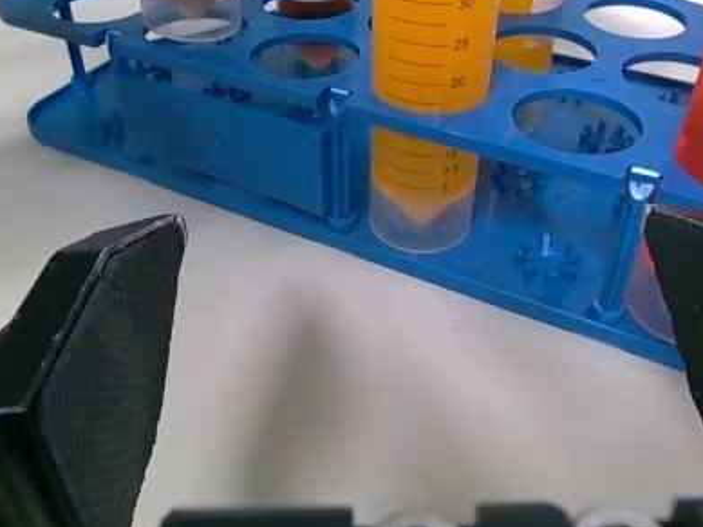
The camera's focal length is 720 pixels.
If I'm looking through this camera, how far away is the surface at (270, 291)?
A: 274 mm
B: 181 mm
B
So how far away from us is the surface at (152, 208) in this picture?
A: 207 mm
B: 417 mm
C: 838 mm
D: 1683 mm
A
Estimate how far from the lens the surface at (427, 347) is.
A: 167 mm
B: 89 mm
A
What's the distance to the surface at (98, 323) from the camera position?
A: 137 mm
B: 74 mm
B
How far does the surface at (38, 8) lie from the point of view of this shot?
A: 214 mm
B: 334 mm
A
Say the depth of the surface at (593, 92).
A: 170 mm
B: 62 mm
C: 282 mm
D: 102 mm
A
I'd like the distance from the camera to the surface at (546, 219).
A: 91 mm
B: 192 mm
B
